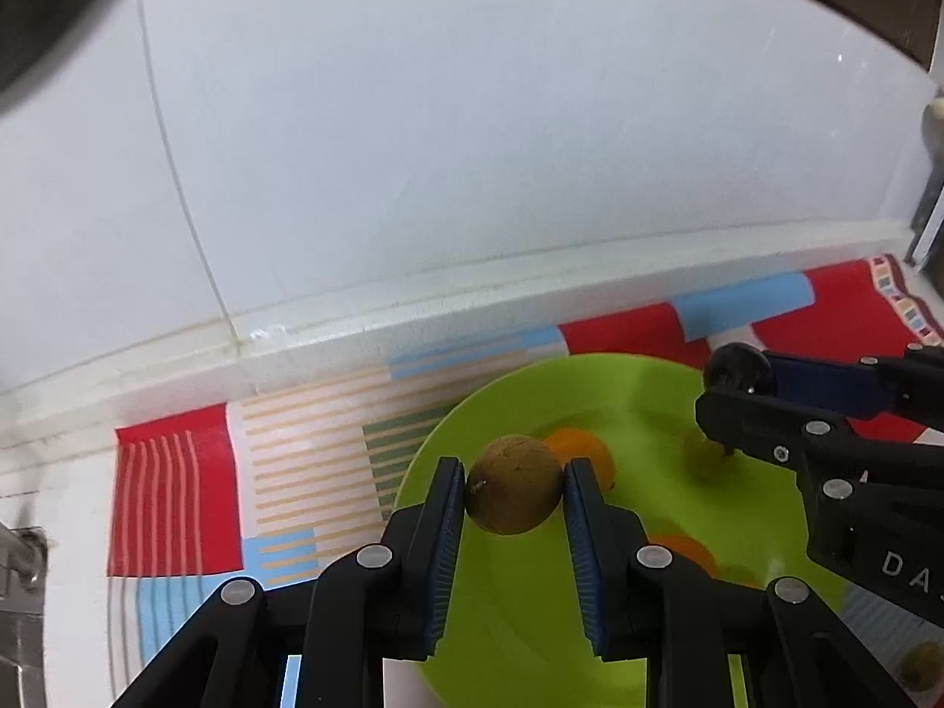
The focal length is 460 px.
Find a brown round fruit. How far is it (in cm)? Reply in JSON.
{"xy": [512, 489], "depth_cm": 10.4}
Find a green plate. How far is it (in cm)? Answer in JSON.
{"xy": [516, 671], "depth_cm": 14.8}
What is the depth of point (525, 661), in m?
0.153
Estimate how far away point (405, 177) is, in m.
0.203
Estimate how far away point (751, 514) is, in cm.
20.2
